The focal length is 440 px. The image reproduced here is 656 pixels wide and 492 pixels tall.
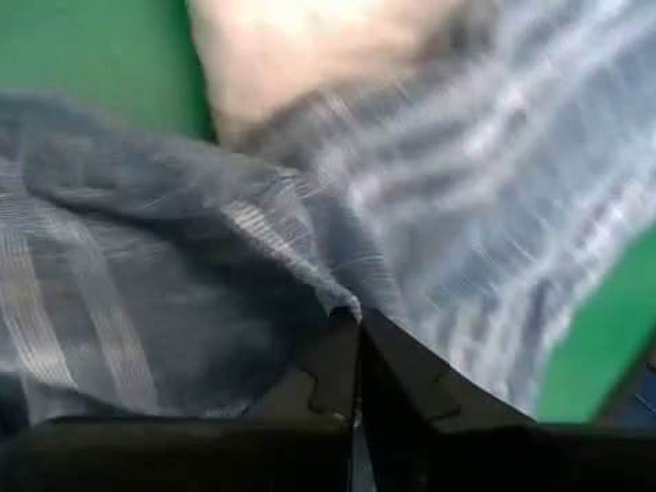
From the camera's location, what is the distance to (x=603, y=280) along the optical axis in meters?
0.326

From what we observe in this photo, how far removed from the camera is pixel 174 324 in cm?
12.3

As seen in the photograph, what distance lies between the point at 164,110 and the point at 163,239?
0.211 feet

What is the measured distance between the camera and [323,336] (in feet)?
0.279

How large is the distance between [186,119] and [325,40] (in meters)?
0.060

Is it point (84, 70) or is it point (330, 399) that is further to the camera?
point (84, 70)

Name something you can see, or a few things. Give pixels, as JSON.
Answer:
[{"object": "striped garment", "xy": [317, 286]}]

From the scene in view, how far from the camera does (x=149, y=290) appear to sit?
0.121m

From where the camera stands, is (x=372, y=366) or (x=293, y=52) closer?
(x=372, y=366)

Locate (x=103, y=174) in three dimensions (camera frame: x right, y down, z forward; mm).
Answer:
(-60, -19, 115)

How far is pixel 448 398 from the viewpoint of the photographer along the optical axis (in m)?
0.063

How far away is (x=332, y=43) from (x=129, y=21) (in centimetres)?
7.4

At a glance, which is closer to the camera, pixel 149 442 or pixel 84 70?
pixel 149 442

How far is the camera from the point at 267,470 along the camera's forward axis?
35 mm

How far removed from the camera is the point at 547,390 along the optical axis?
0.997ft

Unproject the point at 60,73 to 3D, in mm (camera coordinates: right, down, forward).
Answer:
(-91, -59, 144)

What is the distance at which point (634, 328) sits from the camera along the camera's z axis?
355 mm

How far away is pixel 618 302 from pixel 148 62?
35.2cm
